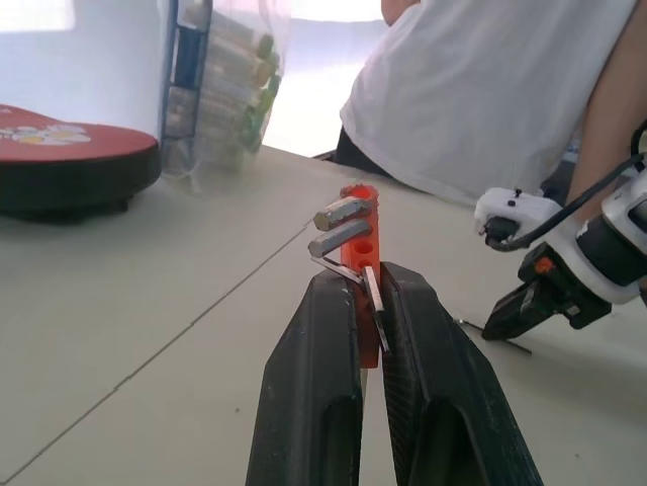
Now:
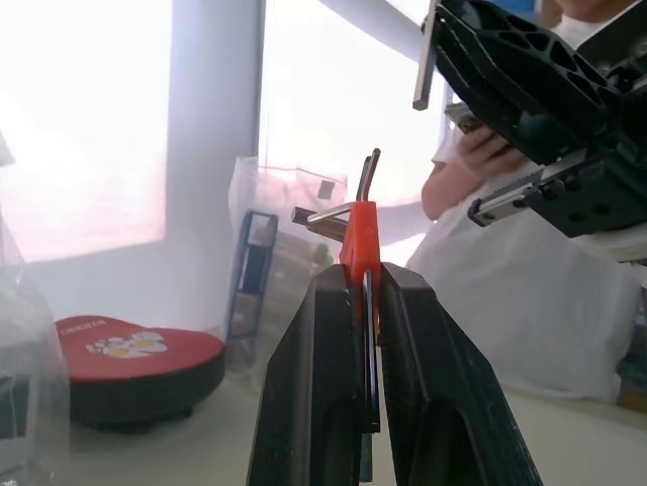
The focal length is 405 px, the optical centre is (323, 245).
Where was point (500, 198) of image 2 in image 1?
moved
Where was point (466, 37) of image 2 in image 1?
moved
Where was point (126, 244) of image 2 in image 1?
[23, 26]
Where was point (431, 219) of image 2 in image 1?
[388, 24]
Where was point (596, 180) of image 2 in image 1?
moved
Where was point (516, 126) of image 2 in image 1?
moved
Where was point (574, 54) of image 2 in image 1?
out of view
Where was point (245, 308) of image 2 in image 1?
[179, 107]
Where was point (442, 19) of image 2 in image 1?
moved
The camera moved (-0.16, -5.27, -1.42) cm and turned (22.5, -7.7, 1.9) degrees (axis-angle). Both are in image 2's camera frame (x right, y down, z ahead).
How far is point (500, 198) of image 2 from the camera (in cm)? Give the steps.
In image 1: it moved, so can't triangulate
Estimated depth ≈ 18.3 cm
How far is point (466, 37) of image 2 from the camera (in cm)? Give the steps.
In image 1: it moved, so can't triangulate
Estimated depth ≈ 12.7 cm
